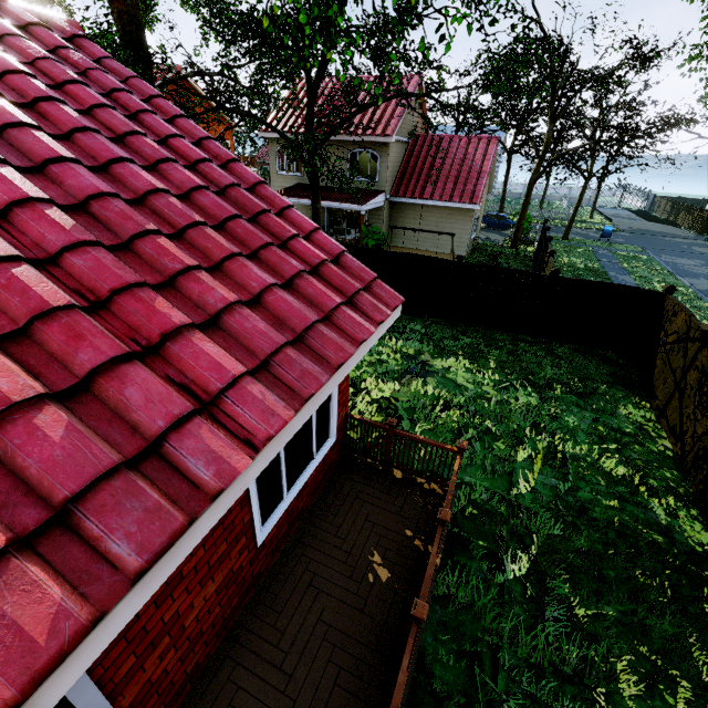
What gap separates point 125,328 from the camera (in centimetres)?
246

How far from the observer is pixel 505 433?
26.6 feet

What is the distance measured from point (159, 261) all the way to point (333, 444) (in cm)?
379

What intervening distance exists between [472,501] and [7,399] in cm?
667

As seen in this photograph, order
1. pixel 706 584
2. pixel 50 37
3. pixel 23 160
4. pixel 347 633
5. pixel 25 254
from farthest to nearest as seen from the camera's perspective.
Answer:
1. pixel 706 584
2. pixel 50 37
3. pixel 347 633
4. pixel 23 160
5. pixel 25 254

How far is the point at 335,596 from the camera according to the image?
432 cm

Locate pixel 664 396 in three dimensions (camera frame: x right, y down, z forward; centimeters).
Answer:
(774, 106, 883)

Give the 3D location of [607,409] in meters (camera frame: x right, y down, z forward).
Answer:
(6.43, 1.42, 8.97)

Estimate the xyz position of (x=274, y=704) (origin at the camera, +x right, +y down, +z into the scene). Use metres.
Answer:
(-0.77, 3.43, 3.46)

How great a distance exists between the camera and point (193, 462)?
2061 millimetres

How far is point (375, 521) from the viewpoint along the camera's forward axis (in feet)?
17.2

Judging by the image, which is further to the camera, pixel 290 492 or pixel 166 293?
pixel 290 492

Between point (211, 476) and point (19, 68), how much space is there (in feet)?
15.3

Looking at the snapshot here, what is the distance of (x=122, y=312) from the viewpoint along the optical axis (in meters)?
2.50

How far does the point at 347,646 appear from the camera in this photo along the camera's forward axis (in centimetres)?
389

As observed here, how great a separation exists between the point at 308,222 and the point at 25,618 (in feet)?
14.6

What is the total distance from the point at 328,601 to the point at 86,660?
3306 mm

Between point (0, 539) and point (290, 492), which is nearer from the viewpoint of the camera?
point (0, 539)

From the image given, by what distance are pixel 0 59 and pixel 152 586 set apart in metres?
5.14

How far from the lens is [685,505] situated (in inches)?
265

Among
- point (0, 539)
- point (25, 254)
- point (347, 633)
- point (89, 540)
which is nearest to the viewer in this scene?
point (0, 539)

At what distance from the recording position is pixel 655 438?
834cm
